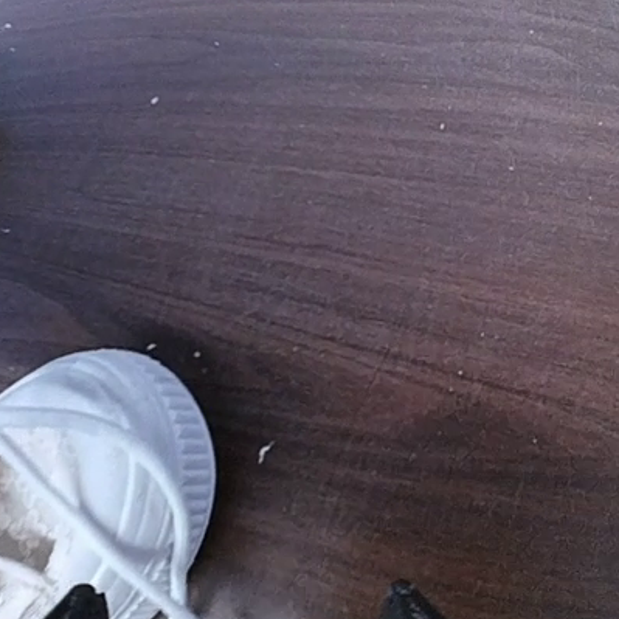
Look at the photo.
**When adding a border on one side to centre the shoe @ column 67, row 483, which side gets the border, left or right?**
left

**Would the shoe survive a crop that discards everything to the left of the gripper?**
no

